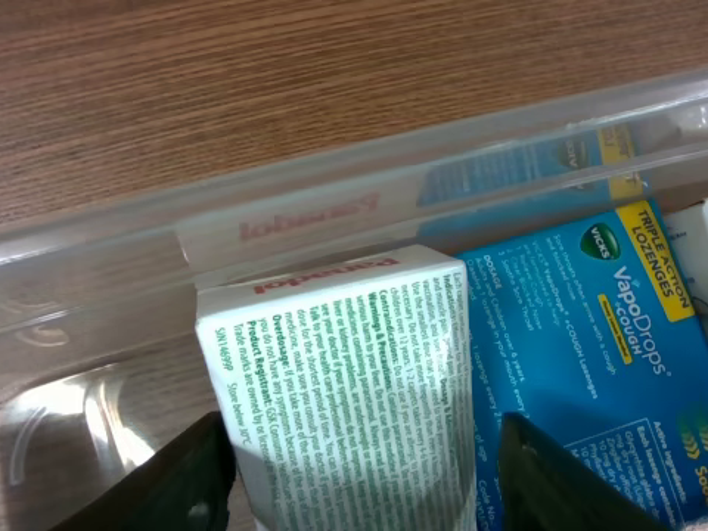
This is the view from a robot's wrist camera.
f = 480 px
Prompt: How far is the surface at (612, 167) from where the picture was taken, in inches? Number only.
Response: 6.8

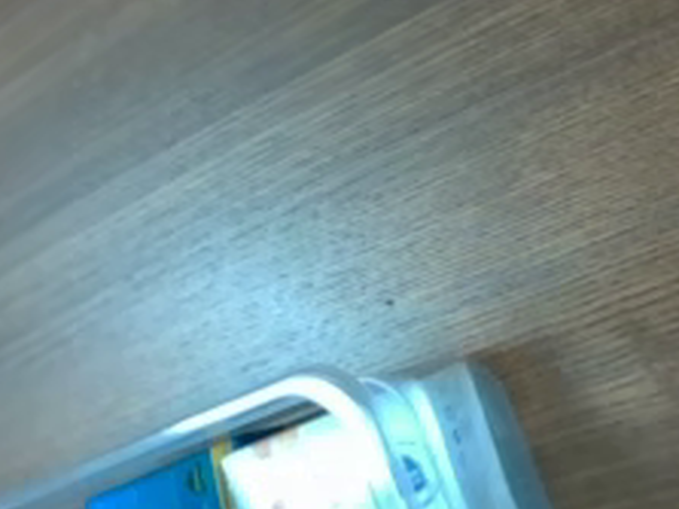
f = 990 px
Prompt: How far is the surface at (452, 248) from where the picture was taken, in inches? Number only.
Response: 13.1

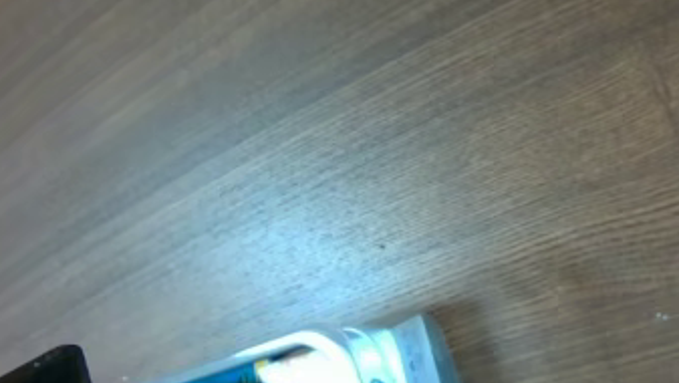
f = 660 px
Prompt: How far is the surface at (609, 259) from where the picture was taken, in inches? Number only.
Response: 11.1

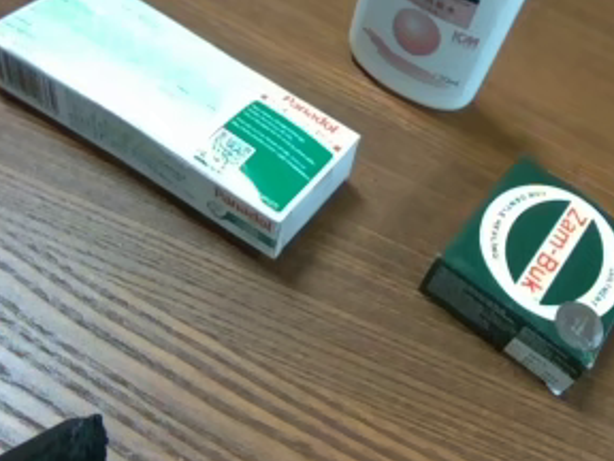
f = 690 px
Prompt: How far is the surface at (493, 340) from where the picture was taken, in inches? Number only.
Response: 9.3

